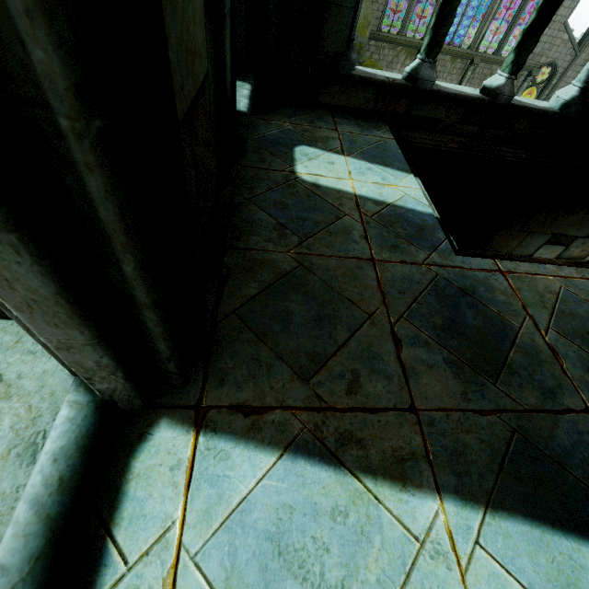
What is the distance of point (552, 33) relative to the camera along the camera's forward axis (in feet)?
79.9

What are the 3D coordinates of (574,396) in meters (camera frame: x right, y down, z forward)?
(1.44, 0.52, 1.51)

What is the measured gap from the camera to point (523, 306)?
186 cm

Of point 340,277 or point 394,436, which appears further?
point 340,277

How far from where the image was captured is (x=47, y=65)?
0.37 m

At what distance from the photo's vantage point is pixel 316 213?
83.6 inches

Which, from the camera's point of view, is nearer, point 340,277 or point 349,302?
point 349,302

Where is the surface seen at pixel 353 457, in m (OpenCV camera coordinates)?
(0.24, 0.65, 1.17)

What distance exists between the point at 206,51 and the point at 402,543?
210 centimetres

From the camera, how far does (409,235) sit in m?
2.14

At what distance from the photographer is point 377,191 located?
8.00 feet

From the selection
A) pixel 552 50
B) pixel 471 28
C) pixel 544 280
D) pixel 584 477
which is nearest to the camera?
pixel 584 477

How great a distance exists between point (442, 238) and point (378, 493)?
5.76ft

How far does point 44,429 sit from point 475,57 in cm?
3541

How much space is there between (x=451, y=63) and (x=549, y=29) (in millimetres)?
7659

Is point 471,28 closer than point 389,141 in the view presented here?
No

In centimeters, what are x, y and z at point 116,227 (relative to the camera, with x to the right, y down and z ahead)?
(-34, -13, 57)

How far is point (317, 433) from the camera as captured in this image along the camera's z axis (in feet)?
3.94

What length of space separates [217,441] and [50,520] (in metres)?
0.50

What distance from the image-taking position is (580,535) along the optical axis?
1125 mm

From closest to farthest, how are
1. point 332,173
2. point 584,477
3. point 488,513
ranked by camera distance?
point 488,513 < point 584,477 < point 332,173

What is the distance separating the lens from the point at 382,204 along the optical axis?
7.64 ft

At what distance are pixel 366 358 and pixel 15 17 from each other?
57.1 inches
